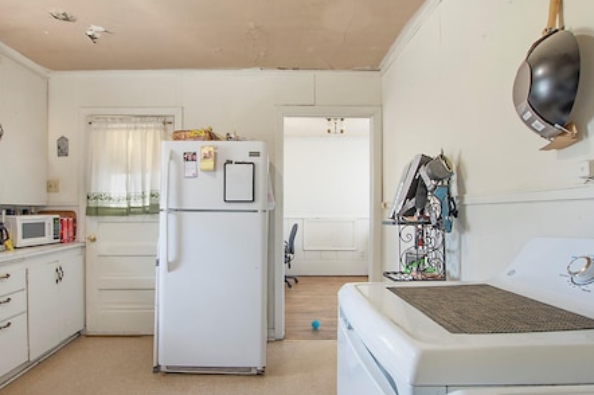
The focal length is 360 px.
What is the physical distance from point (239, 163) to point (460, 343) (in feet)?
6.64

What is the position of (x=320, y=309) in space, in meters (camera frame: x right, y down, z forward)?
(0.25, 1.29, 4.10)

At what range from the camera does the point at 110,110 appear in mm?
3129

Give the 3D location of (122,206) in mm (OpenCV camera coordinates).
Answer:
(-1575, 79, 3075)

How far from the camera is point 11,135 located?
8.51ft

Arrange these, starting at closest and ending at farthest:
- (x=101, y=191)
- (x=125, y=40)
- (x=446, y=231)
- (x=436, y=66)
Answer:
1. (x=446, y=231)
2. (x=436, y=66)
3. (x=125, y=40)
4. (x=101, y=191)

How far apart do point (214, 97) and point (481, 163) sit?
2312 mm

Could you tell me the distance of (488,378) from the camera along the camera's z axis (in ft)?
2.11

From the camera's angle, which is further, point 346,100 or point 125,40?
point 346,100

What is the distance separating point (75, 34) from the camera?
2.43m

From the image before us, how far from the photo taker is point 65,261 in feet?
9.10

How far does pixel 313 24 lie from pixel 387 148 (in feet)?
4.01

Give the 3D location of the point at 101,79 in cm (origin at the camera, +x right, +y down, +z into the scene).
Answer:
(-180, -108, 314)

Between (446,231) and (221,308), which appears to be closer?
(446,231)

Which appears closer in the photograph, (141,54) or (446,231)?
(446,231)

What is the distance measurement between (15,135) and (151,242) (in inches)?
53.7

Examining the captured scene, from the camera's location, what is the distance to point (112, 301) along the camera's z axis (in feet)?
10.0

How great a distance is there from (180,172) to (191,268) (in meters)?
0.67

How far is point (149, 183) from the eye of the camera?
3105mm

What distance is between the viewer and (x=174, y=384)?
2255mm

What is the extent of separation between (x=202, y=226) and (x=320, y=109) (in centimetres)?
155

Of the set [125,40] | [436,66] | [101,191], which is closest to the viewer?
[436,66]

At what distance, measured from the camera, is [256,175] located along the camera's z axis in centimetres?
251
